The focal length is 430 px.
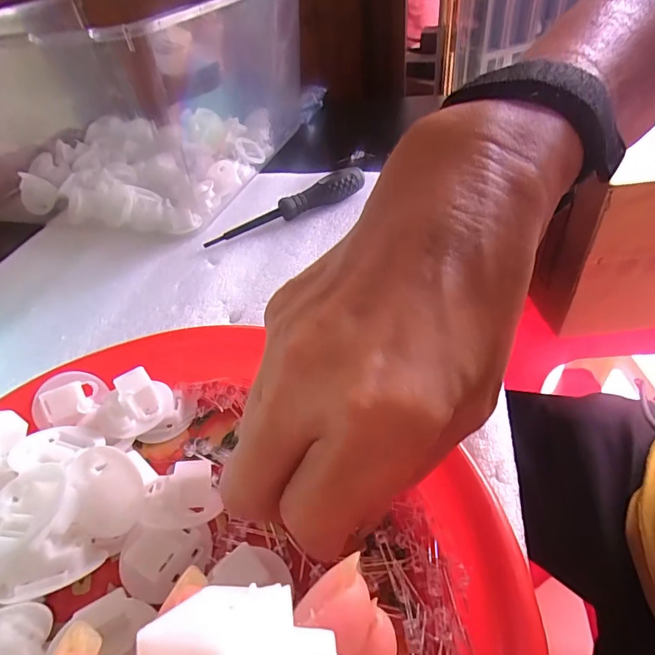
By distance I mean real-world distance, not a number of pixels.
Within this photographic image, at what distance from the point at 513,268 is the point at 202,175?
36.1 centimetres

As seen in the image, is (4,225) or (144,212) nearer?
(144,212)

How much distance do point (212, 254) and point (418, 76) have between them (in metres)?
0.683

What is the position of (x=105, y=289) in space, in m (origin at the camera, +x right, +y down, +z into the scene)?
(-0.160, -0.028, 0.312)

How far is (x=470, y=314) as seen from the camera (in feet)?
0.374

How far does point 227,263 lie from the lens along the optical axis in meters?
0.319

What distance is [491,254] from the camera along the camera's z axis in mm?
120

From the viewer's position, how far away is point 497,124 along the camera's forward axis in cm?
13.4

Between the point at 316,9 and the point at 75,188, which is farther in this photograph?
the point at 316,9

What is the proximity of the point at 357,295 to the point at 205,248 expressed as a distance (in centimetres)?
24.3

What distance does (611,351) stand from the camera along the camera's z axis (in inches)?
26.02

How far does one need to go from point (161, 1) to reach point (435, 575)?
2.027 ft

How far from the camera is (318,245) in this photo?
1.065 ft

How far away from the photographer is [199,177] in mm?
412

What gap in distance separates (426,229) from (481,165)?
0.093 feet

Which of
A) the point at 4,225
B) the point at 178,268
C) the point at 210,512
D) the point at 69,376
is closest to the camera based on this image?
the point at 210,512

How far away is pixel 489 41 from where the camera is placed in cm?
76.2

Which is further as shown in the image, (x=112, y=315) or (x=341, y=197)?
(x=341, y=197)

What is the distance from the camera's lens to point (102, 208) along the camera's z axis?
1.243 feet

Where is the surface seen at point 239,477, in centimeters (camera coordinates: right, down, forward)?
(-2.6, 4.4, 12.7)

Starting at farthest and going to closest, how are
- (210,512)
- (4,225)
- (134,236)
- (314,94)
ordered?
1. (314,94)
2. (4,225)
3. (134,236)
4. (210,512)

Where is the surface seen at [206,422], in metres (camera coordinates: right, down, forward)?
(-0.059, 0.046, 0.211)
